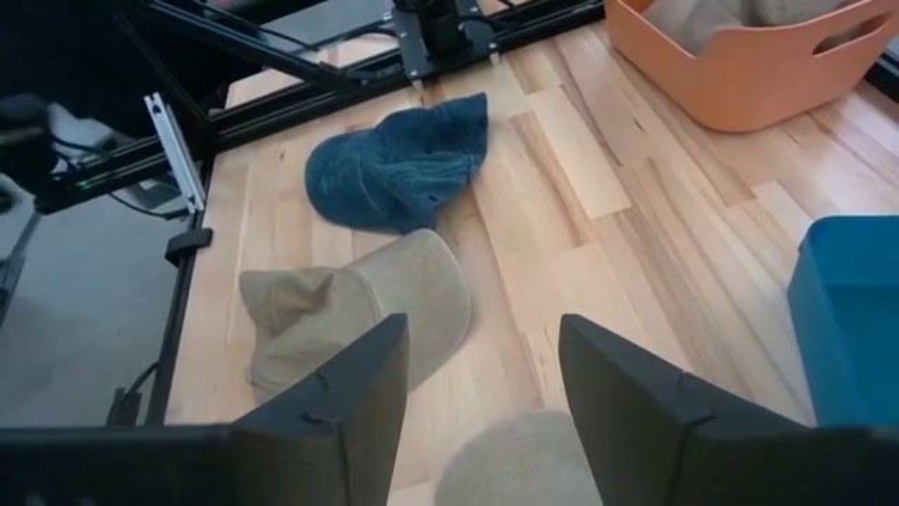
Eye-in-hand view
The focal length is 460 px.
In this photo, which way must the blue hat located at [391, 169] travel vertically to reach the stitched brim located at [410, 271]: up or down?
down
Down or up in the picture: which way must the blue hat located at [391, 169] go to end up at the tan hat located at [316, 307]?
down
Say the tan hat located at [316, 307] slides left. Does it end up farther from the gripper? Reply YES or NO.
YES
